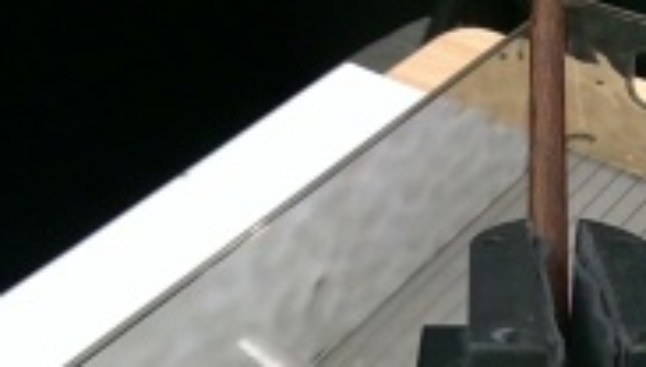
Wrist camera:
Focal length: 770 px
depth gap the spot at pixel 107,33 vs the spot at pixel 457,79	65.9 centimeters.
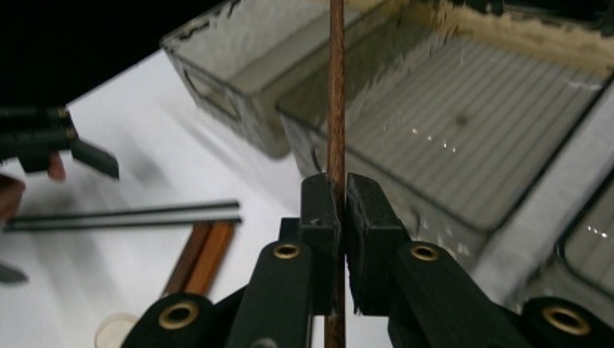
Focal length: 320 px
depth gap the spot at pixel 243,145 vs the chopstick at 335,87	20.0 centimeters.
